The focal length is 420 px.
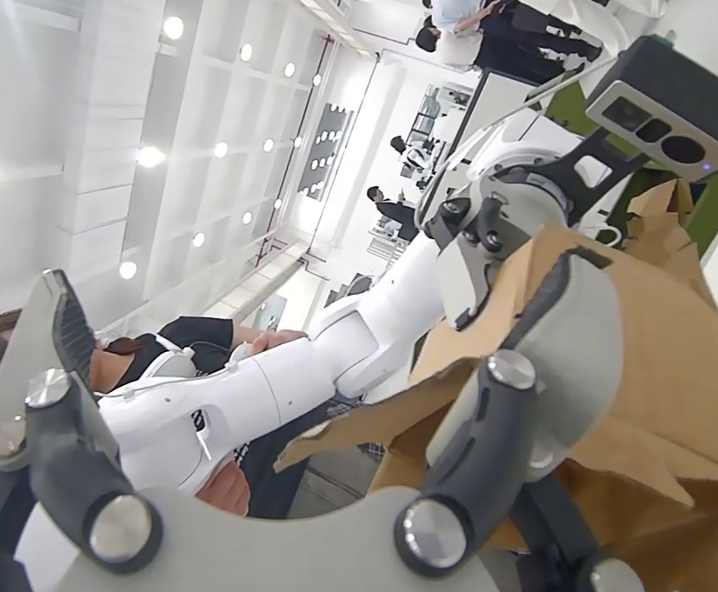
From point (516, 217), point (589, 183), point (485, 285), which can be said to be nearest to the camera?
point (485, 285)

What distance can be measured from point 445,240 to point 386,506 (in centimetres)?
17.8

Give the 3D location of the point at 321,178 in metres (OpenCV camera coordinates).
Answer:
(-0.641, -1.887, 6.561)

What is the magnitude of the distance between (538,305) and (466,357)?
0.05 meters

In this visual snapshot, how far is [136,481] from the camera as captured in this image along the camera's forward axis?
39.9 centimetres

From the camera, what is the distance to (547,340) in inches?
3.50

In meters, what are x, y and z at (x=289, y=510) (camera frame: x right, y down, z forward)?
(-0.105, 0.315, 0.630)

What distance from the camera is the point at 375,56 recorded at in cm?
593.5

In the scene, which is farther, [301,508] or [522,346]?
[301,508]

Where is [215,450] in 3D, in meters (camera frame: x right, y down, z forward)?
(-0.163, 0.174, 0.465)

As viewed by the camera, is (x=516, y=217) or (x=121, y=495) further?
(x=516, y=217)

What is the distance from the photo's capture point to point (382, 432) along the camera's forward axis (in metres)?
0.15

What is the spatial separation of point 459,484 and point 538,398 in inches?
1.10

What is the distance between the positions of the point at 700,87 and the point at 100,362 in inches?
36.80

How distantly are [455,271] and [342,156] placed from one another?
6.54 m

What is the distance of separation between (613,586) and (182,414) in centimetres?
43.1

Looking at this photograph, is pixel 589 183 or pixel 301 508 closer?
pixel 589 183

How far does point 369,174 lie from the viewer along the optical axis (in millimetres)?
6345

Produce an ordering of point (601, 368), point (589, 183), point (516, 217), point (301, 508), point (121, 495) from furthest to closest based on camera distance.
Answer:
point (301, 508) > point (589, 183) > point (516, 217) > point (601, 368) > point (121, 495)

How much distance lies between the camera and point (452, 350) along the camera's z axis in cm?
18.5

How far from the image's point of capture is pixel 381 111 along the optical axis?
6067 millimetres

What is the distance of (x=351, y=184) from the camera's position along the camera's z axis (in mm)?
6436

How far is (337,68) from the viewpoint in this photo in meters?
6.08
